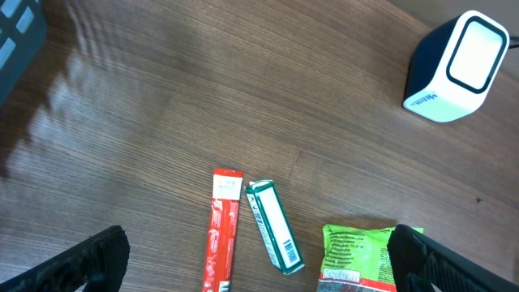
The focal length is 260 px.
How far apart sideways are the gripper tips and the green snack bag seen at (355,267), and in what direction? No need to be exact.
11 centimetres to the right
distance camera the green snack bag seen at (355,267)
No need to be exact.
31 centimetres
